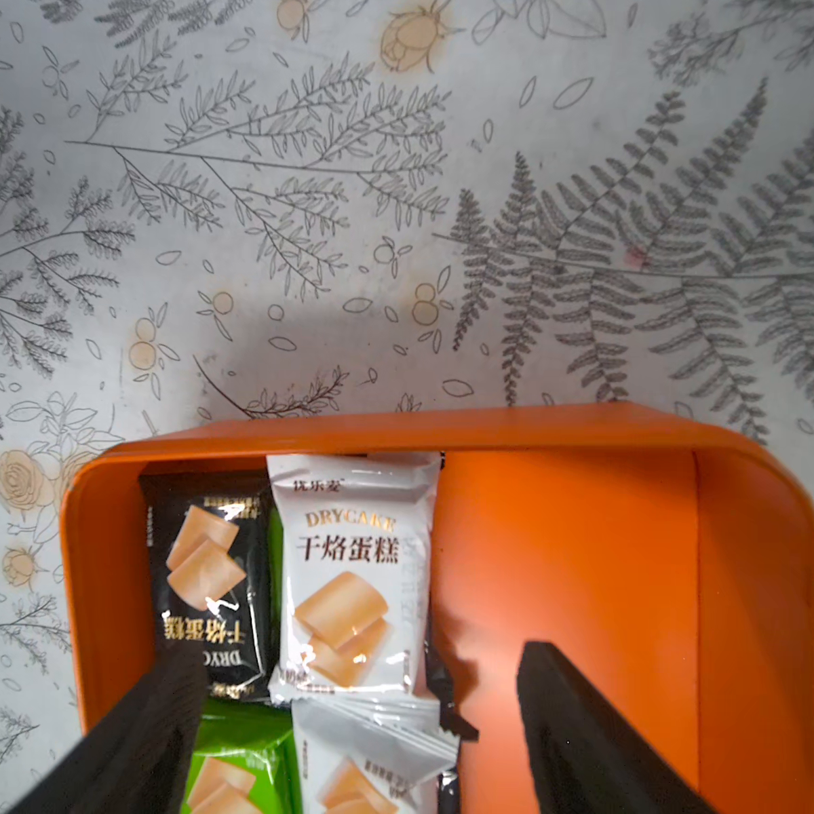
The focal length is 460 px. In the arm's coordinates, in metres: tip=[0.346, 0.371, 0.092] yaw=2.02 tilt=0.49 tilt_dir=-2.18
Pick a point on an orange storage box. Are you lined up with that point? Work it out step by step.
Orange storage box: pixel (631, 540)
Going straight down, the gripper lands at: (398, 583)
Gap right in the image ≈ 0.070 m
Gap up in the image ≈ 0.009 m
Image right, in the arm's axes = (cos(yaw), sin(yaw)) = (cos(2.02), sin(2.02)) = (-0.434, 0.901)
Image up, in the arm's axes = (-sin(yaw), cos(yaw)) = (-0.901, -0.434)
Move = gap right * image right + gap up * image up = 0.070 * (-0.434, 0.901) + 0.009 * (-0.901, -0.434) = (-0.038, 0.059) m
Target = tip + move = (0.346, 0.371) + (-0.038, 0.059) = (0.308, 0.430) m
Length of the move = sqrt((-0.038)^2 + 0.059^2) = 0.070 m
Lined up (within 0.02 m)? 0.070 >= 0.02, so no
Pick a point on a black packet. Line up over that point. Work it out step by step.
Black packet: pixel (228, 625)
Going straight down, the gripper lands at: (398, 583)
Gap right in the image ≈ -0.057 m
Gap up in the image ≈ -0.019 m
Image right, in the arm's axes = (cos(yaw), sin(yaw)) = (cos(2.02), sin(2.02)) = (-0.434, 0.901)
Image up, in the arm's axes = (-sin(yaw), cos(yaw)) = (-0.901, -0.434)
Move = gap right * image right + gap up * image up = -0.057 * (-0.434, 0.901) + (-0.019) * (-0.901, -0.434) = (0.042, -0.043) m
Target = tip + move = (0.346, 0.371) + (0.042, -0.043) = (0.388, 0.328) m
Length of the move = sqrt(0.042^2 + (-0.043)^2) = 0.060 m
Lined up before moving (within 0.02 m)? 0.060 >= 0.02, so no
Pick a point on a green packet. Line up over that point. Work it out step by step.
Green packet: pixel (242, 778)
Going straight down, the gripper lands at: (398, 583)
Gap right in the image ≈ -0.054 m
Gap up in the image ≈ -0.070 m
Image right, in the arm's axes = (cos(yaw), sin(yaw)) = (cos(2.02), sin(2.02)) = (-0.434, 0.901)
Image up, in the arm's axes = (-sin(yaw), cos(yaw)) = (-0.901, -0.434)
Move = gap right * image right + gap up * image up = -0.054 * (-0.434, 0.901) + (-0.070) * (-0.901, -0.434) = (0.087, -0.018) m
Target = tip + move = (0.346, 0.371) + (0.087, -0.018) = (0.433, 0.353) m
Length of the move = sqrt(0.087^2 + (-0.018)^2) = 0.089 m
Lined up before moving (within 0.02 m)? 0.089 >= 0.02, so no
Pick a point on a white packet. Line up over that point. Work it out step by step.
White packet: pixel (355, 507)
Going straight down, the gripper lands at: (398, 583)
Gap right in the image ≈ -0.013 m
Gap up in the image ≈ 0.021 m
Image right, in the arm's axes = (cos(yaw), sin(yaw)) = (cos(2.02), sin(2.02)) = (-0.434, 0.901)
Image up, in the arm's axes = (-sin(yaw), cos(yaw)) = (-0.901, -0.434)
Move = gap right * image right + gap up * image up = -0.013 * (-0.434, 0.901) + 0.021 * (-0.901, -0.434) = (-0.013, -0.021) m
Target = tip + move = (0.346, 0.371) + (-0.013, -0.021) = (0.333, 0.350) m
Length of the move = sqrt((-0.013)^2 + (-0.021)^2) = 0.025 m
Lined up before moving (within 0.02 m)? 0.025 >= 0.02, so no
